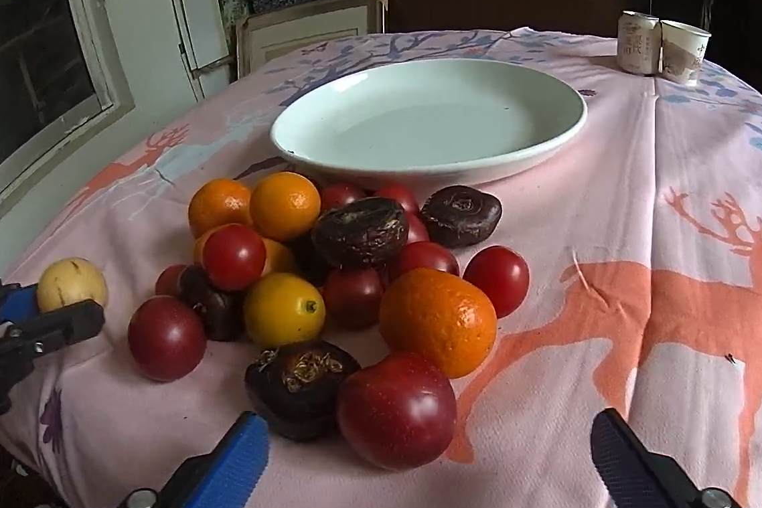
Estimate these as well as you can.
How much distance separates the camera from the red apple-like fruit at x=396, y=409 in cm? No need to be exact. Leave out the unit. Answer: 12
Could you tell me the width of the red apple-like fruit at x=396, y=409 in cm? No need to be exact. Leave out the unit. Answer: 4
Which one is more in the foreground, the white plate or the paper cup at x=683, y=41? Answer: white plate
